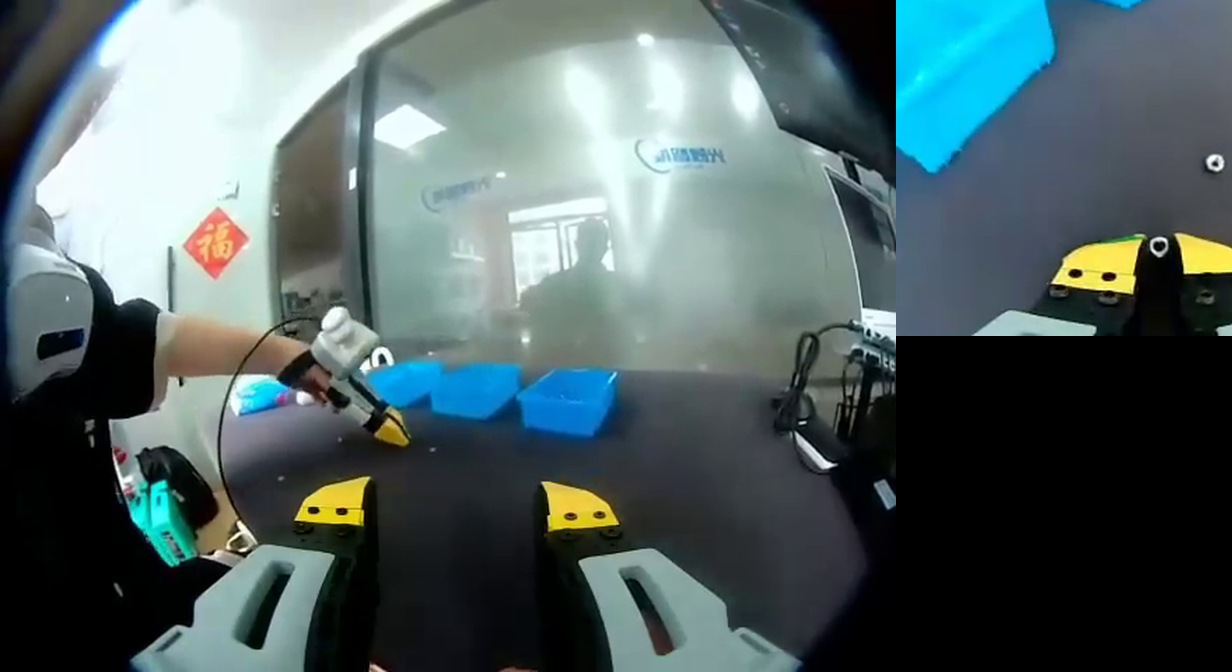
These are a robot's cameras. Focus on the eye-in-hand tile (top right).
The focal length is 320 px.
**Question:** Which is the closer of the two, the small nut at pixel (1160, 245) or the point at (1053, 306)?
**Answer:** point at (1053, 306)

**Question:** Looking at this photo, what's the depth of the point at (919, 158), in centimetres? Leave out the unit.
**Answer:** 16.2

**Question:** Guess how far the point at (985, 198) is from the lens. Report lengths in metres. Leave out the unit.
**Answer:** 0.158

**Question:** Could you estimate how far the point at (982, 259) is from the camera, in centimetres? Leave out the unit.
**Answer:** 14.2

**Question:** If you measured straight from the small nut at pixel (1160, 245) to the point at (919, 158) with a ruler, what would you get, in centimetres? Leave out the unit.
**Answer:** 12.6

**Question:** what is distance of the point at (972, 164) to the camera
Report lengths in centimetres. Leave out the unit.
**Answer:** 16.9

